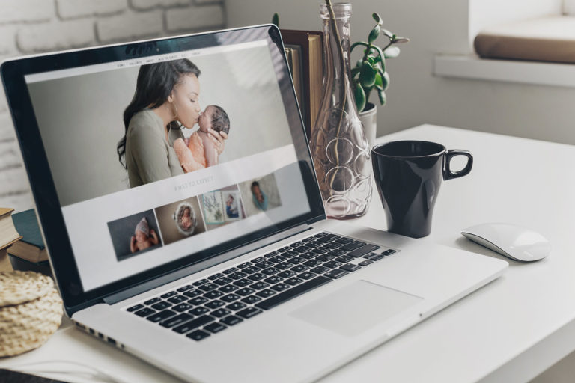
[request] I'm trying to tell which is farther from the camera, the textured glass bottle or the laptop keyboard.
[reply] textured glass bottle
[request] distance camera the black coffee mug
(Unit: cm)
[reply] 102.4
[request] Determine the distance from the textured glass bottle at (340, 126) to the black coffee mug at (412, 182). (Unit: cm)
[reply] 14.3
